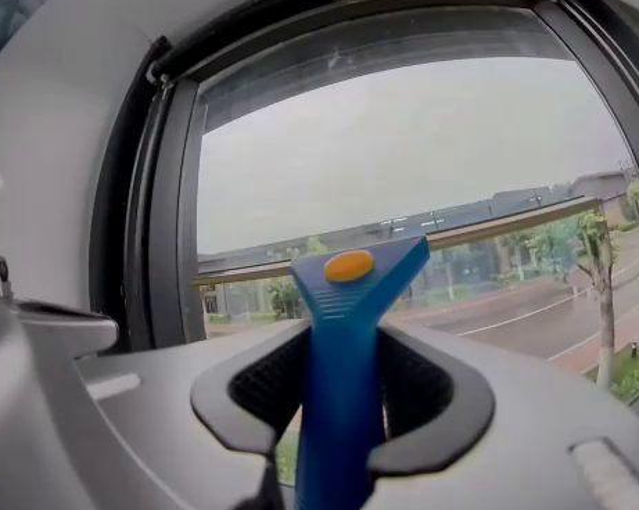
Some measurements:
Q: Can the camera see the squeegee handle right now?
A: yes
